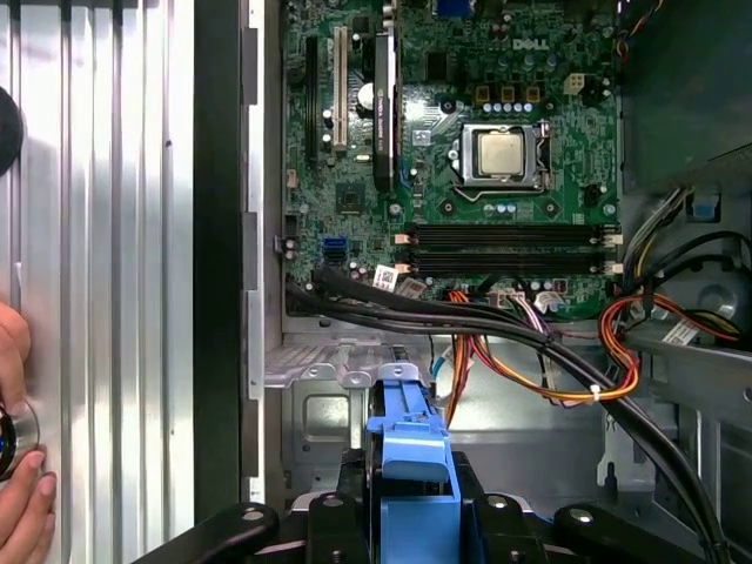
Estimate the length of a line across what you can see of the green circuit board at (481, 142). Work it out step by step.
Physical size ≈ 24.6 cm
Opposite edges: (286, 142), (617, 142)
Apparent size = 617 − 286 = 331 px
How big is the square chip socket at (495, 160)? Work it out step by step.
Physical size ≈ 7.2 cm
Opposite edges: (452, 162), (549, 159)
Apparent size = √((549 − 452)² + (162 − 159)²) = 97 px
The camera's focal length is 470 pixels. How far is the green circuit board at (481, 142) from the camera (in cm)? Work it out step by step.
Depth = focal length × physical size ÷ apparent size = 470 × 24.6 ÷ 331 = 34.9 cm
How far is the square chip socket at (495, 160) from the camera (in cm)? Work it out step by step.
Depth = focal length × physical size ÷ apparent size = 470 × 7.2 ÷ 97 = 34.9 cm
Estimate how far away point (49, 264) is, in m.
0.362
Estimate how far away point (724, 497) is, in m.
0.243
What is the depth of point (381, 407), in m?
0.171
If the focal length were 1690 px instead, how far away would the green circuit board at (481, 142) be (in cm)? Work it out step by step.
Depth = focal length × physical size ÷ apparent size = 1690 × 24.6 ÷ 331 = 125.6 cm
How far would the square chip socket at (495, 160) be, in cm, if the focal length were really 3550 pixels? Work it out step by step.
Depth = focal length × physical size ÷ apparent size = 3550 × 7.2 ÷ 97 = 263.5 cm
